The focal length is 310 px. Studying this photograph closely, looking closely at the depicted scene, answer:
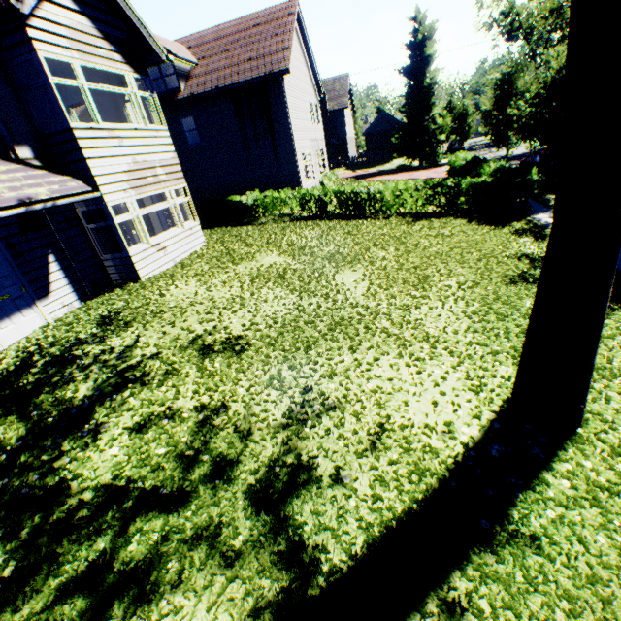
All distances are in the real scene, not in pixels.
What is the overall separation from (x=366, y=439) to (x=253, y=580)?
2.04m

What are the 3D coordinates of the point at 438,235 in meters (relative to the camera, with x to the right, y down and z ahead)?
(5.08, -3.00, 12.37)

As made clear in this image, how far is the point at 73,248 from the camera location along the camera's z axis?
29.9 ft

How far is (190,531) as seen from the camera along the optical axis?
10.8 feet

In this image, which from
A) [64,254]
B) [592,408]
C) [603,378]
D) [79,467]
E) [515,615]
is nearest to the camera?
[515,615]

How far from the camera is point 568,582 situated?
2.84 m

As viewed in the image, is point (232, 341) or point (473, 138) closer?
point (232, 341)

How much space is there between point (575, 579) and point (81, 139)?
12357 mm

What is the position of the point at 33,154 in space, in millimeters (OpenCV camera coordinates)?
(-7333, -4122, 8219)

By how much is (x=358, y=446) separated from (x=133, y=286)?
8.77 metres

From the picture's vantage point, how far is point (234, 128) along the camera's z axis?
1927 centimetres

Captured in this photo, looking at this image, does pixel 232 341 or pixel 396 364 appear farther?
pixel 232 341

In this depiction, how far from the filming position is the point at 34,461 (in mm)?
4309

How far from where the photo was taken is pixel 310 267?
997cm

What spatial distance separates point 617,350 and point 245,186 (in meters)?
20.4

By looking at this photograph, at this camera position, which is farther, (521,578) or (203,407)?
(203,407)

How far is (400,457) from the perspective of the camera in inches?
157

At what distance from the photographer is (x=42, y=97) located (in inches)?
487

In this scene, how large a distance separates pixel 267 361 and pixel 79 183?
7371mm

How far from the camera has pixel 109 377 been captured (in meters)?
5.88

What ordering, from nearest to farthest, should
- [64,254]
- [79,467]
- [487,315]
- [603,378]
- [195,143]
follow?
[79,467] < [603,378] < [487,315] < [64,254] < [195,143]

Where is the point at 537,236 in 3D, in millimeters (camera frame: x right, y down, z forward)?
(8414, -2757, 11531)

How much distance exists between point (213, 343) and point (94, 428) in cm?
242
